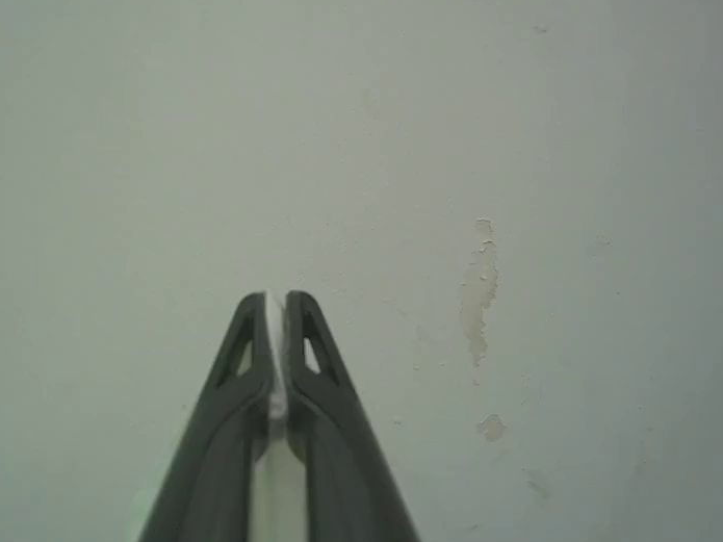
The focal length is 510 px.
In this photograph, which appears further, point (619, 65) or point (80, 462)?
point (619, 65)

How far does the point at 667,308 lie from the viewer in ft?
1.151

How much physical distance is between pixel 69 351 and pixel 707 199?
0.410 m

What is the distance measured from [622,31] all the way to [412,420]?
284 millimetres

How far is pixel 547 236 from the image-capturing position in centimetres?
33.7

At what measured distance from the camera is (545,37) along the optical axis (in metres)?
0.335

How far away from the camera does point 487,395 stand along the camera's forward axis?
331 mm

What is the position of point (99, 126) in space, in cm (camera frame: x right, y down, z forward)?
(-15.8, -8.7, 28.8)

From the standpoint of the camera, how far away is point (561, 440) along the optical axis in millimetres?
336

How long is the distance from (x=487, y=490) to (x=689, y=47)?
12.33 inches

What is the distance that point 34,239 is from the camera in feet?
0.928

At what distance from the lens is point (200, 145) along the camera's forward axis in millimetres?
298

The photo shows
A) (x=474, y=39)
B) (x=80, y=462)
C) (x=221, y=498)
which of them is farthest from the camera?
(x=474, y=39)

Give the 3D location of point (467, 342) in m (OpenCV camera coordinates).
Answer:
(0.063, 0.044, 0.329)

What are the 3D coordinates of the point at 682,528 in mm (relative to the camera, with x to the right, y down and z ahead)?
(196, 158, 346)

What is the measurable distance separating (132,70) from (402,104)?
16.7cm

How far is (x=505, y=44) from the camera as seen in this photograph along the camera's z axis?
0.331 m

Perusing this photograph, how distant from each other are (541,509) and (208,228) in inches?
10.26

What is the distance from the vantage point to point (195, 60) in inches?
11.70

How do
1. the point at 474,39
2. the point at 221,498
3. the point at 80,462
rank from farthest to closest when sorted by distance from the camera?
the point at 474,39
the point at 80,462
the point at 221,498

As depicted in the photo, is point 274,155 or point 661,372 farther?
point 661,372

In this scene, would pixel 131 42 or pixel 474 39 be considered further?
pixel 474 39

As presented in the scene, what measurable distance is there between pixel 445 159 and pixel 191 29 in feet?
0.579
